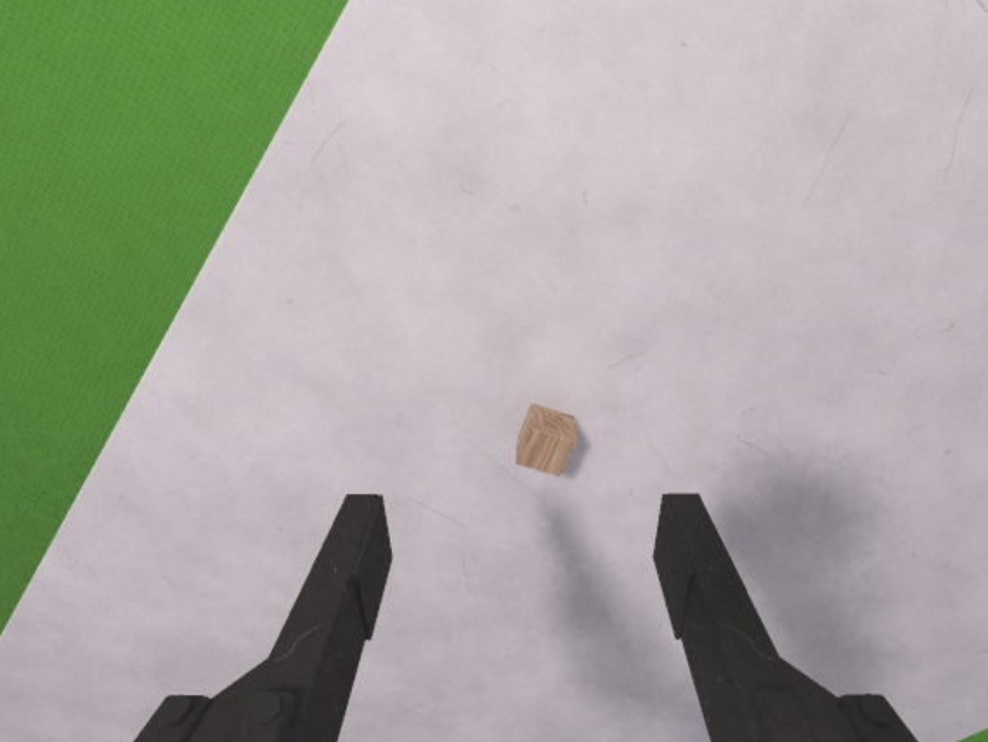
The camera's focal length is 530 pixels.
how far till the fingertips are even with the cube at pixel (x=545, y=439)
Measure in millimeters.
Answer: 104mm
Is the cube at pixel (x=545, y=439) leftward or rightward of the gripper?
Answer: right
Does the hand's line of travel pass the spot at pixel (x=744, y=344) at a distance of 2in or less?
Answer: no
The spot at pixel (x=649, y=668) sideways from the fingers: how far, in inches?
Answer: 3.5in right
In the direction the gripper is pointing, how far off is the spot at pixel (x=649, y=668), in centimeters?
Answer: 12.3cm
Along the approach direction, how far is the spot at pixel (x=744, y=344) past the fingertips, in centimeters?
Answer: 12.4cm
